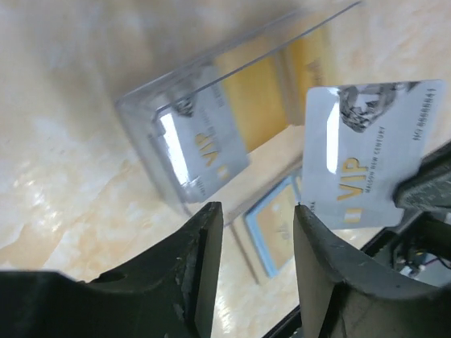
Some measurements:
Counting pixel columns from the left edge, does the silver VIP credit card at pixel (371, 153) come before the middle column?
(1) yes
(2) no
2
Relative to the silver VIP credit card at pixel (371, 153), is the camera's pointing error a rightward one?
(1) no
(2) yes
1
